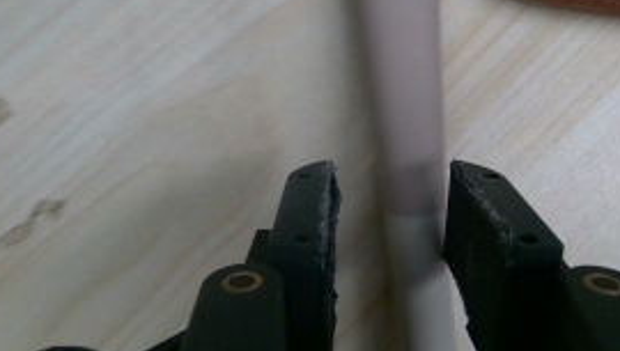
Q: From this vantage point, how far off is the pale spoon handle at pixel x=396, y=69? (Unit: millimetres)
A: 104
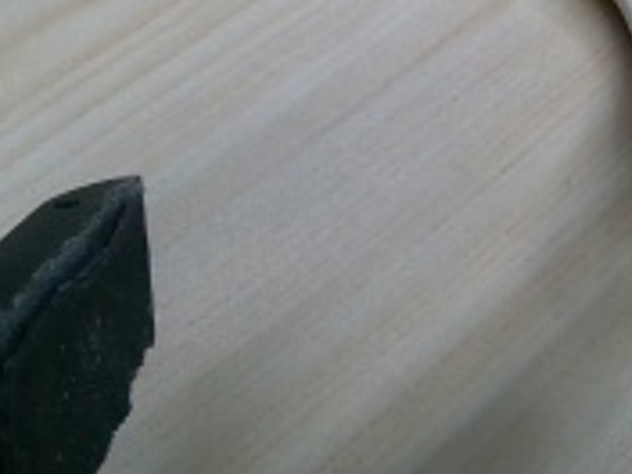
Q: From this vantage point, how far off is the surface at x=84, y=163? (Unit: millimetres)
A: 139
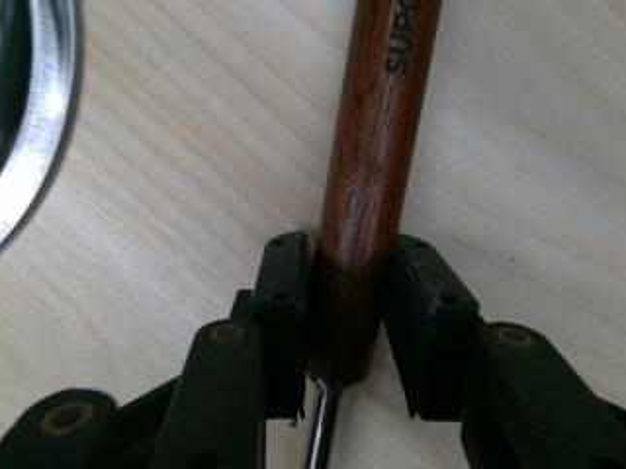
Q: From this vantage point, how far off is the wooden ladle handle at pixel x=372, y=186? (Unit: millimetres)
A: 78
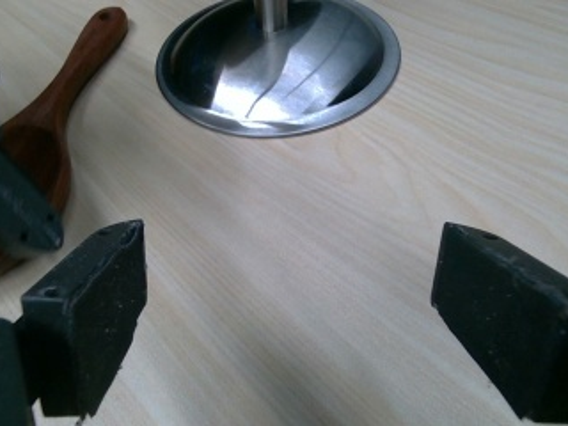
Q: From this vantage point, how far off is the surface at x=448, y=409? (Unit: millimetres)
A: 128
